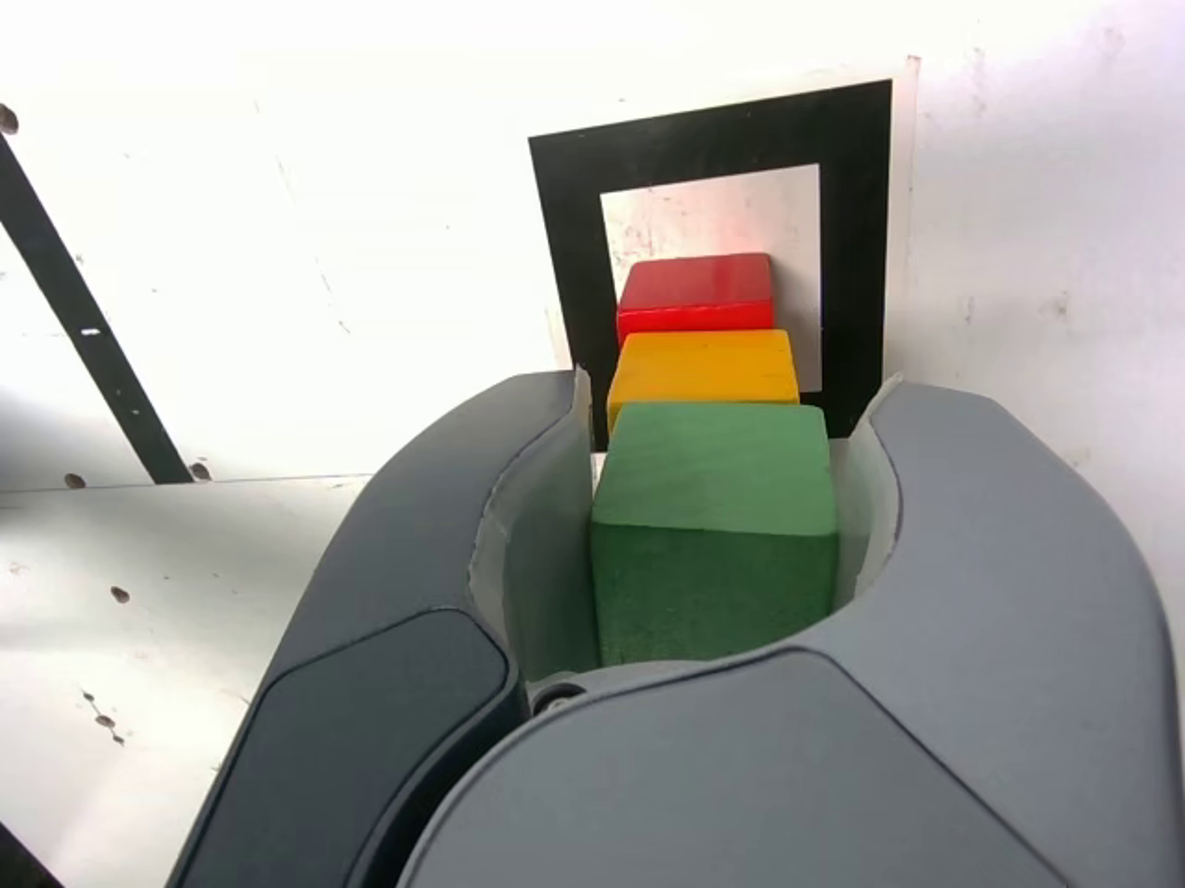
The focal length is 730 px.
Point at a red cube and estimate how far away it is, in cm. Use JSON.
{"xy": [706, 291], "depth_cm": 19.1}
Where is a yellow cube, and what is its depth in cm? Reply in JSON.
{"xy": [730, 365], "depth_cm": 16.6}
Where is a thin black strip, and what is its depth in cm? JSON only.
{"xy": [30, 230], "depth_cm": 24.8}
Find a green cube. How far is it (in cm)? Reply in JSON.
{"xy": [713, 507], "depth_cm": 11.5}
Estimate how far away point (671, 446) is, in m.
0.129
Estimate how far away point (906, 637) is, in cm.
6.3
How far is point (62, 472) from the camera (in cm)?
30.8
